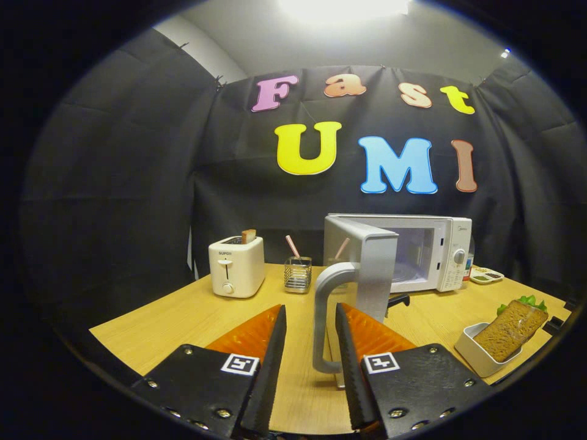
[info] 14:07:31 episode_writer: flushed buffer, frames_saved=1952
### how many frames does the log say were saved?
1952 frames

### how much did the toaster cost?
i can't tell what it cost from a photo.

### Between the spot at (173, 227) and the spot at (358, 260), what's closest to the camera?
the spot at (358, 260)

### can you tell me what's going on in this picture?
a gripper is reaching toward the handle of an open microwave on a table, with a toaster, a wire holder and a sandwich in a container nearby, and colorful letters on a black backdrop.

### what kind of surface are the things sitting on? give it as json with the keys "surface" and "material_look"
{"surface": "table", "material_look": "light wood"}

